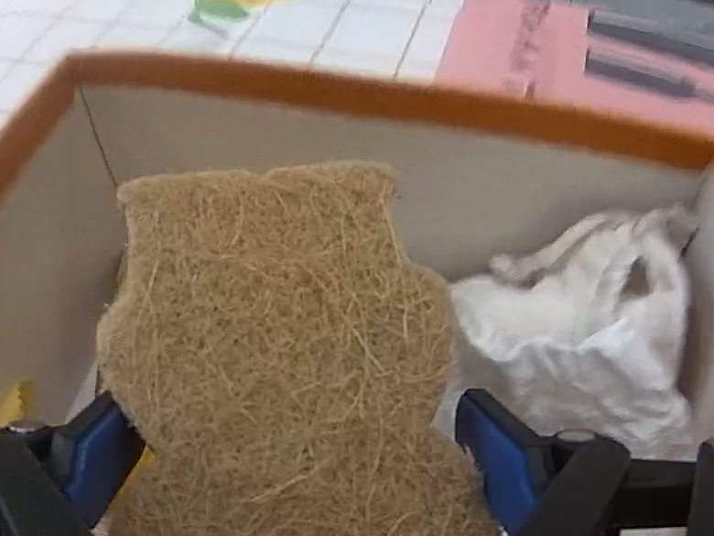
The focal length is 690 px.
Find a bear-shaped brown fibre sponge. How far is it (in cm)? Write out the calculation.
Position in the image: (271, 344)
Edges: (115, 396), (446, 374)
Apparent size = sqrt((446 - 115)**2 + (396 - 374)**2) = 332 px
Real size ~ 5.8 cm
Depth = focal length * real size / apparent size = 690 * 5.8 / 332 = 12.1 cm
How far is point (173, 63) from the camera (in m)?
0.21
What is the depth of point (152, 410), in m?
0.11
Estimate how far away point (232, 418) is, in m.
0.11
